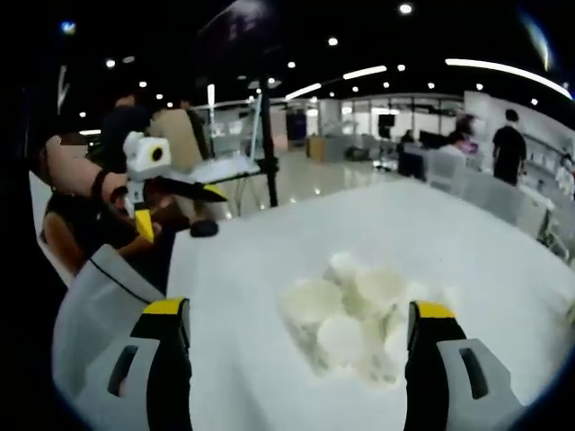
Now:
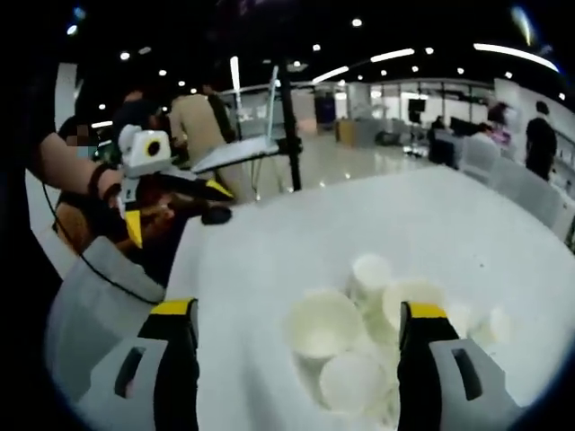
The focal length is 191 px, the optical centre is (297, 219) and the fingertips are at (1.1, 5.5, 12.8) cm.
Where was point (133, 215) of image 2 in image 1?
[143, 213]
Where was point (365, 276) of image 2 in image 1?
[340, 267]
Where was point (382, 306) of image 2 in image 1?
[356, 288]
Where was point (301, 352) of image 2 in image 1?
[297, 322]
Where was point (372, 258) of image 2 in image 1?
[345, 255]
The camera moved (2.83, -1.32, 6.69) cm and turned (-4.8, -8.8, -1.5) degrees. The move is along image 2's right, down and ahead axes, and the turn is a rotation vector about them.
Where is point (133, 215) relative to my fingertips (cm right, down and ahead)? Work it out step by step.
Same point in image 1: (143, 213)
Lens distortion: too large to triangulate
Depth ≈ 15.2 cm
Right of the camera ≈ -18.1 cm
Down from the camera ≈ -0.5 cm
From the fingertips = (right, down, depth) − fingertips = (-18.1, -0.5, 15.2) − (1.1, 5.5, 12.8) = (-19.2, -6.0, 2.4) cm
Between the fingers? no
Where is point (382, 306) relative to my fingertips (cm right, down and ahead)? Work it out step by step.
Same point in image 1: (356, 288)
Lens distortion: too large to triangulate
Depth ≈ 16.1 cm
Right of the camera ≈ 8.4 cm
Down from the camera ≈ 8.7 cm
From the fingertips = (right, down, depth) − fingertips = (8.4, 8.7, 16.1) − (1.1, 5.5, 12.8) = (7.3, 3.2, 3.3) cm
Between the fingers? no
